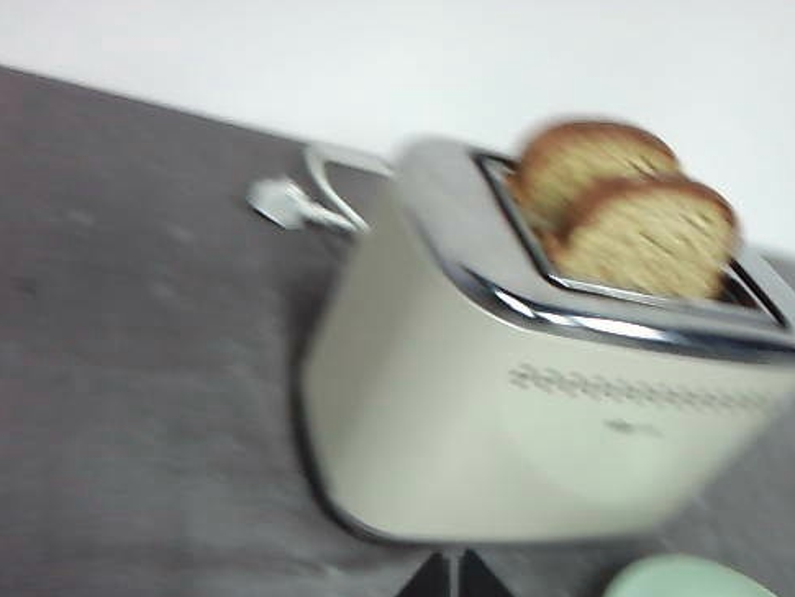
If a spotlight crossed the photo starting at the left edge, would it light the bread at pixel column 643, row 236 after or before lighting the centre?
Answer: after
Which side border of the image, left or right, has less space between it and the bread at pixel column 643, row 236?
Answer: right
